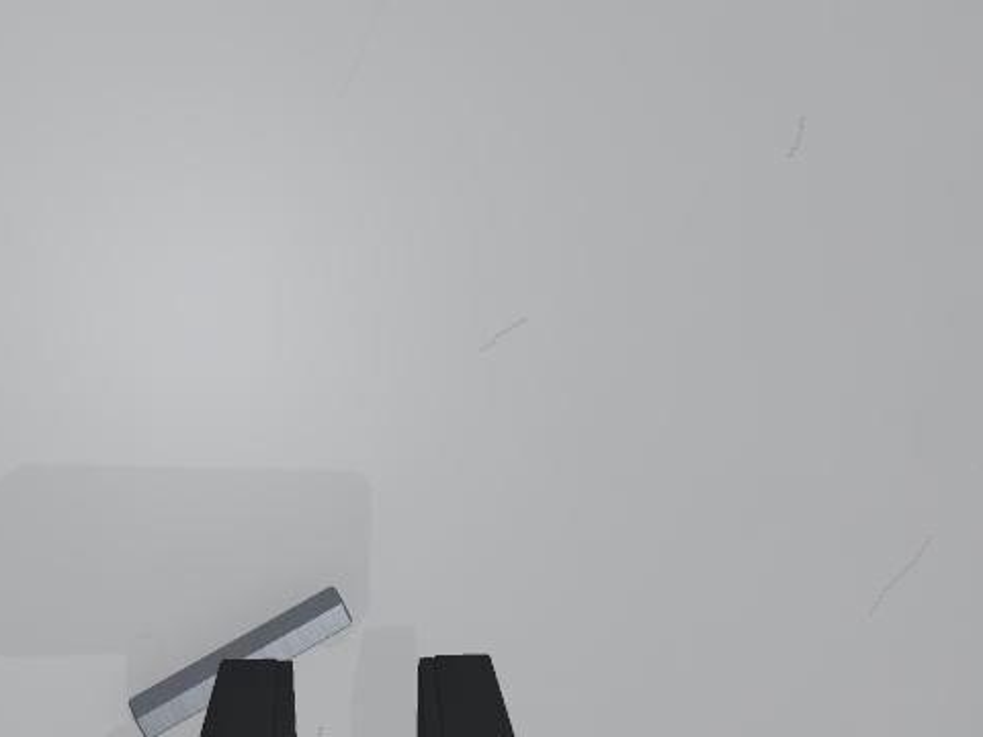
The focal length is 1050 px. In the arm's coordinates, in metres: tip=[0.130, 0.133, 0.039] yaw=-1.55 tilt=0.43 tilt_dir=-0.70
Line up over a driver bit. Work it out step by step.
Driver bit: at (261, 641)
Spot straight below the gripper: (278, 583)
Gap right in the picture ≈ -0.005 m
Gap up in the picture ≈ -0.008 m
Picture right, in the arm's axes = (cos(yaw), sin(yaw)) = (cos(-1.55), sin(-1.55)) = (0.021, -1.000)
Picture up, in the arm's axes = (-sin(yaw), cos(yaw)) = (1.000, 0.021)
Move = gap right × picture right + gap up × picture up = -0.005 × (0.021, -1.000) + (-0.008) × (1.000, 0.021) = (-0.008, 0.005) m
Goal = tip + move = (0.130, 0.133) + (-0.008, 0.005) = (0.122, 0.138) m
Distance to move = √((-0.008)² + 0.005²) = 0.009 m
Lined up already (within 0.02 m)? 0.009 < 0.02, so yes
